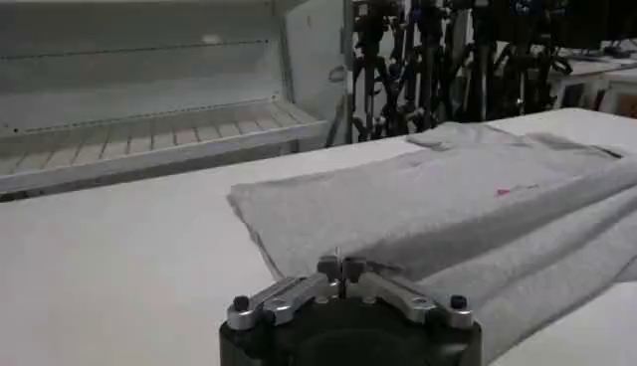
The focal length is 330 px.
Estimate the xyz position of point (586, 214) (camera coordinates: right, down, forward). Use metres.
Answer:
(0.300, 0.030, 0.365)

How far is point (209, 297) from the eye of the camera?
292 mm

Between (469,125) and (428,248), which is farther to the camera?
(469,125)

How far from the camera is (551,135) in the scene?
0.588 m

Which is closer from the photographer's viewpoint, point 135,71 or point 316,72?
point 135,71

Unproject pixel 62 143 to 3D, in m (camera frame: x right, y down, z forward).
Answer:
(-0.719, -0.122, 0.910)

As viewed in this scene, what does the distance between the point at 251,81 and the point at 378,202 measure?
94.8 centimetres

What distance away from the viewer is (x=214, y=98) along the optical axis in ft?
3.899

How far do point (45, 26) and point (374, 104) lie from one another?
1.016 metres

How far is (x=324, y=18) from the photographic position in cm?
113.2

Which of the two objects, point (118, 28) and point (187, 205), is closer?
point (187, 205)

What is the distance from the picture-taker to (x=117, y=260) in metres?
0.343

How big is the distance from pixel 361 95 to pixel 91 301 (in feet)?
3.704

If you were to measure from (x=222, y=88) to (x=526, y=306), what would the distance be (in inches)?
45.43

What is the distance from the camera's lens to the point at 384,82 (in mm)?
1053

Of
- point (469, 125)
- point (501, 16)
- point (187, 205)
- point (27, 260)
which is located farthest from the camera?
point (501, 16)

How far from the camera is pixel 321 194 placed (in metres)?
0.450

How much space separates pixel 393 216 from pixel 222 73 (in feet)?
3.243

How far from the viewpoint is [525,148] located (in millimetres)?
567

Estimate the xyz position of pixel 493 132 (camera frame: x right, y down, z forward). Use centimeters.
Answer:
(34.4, -10.8, 64.7)

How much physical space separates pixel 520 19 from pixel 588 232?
1348 millimetres

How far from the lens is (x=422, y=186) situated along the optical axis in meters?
0.460

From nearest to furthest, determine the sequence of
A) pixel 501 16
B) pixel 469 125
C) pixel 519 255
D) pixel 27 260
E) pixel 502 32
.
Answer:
pixel 519 255
pixel 27 260
pixel 469 125
pixel 501 16
pixel 502 32
